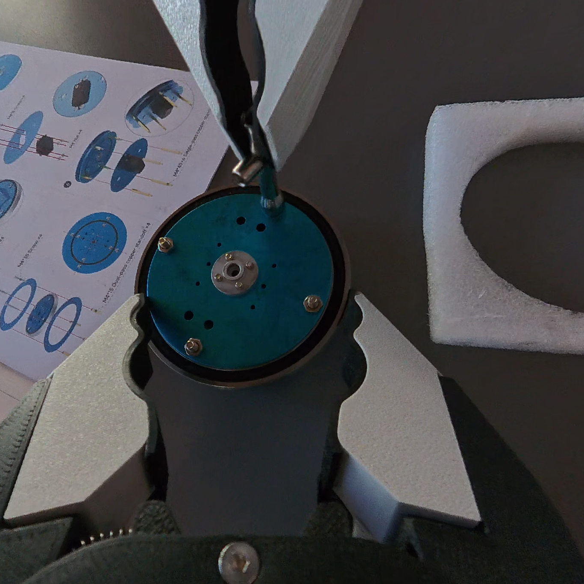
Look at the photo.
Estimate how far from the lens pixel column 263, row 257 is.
approximately 0.149 metres
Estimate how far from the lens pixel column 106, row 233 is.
approximately 0.188 metres
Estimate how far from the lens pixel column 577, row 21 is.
approximately 0.216 metres
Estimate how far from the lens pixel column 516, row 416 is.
approximately 0.143 metres
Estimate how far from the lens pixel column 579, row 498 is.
approximately 0.132 metres
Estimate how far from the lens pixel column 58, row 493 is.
approximately 0.055 metres
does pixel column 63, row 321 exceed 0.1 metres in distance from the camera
yes
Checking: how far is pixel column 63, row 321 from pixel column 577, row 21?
approximately 0.314 metres
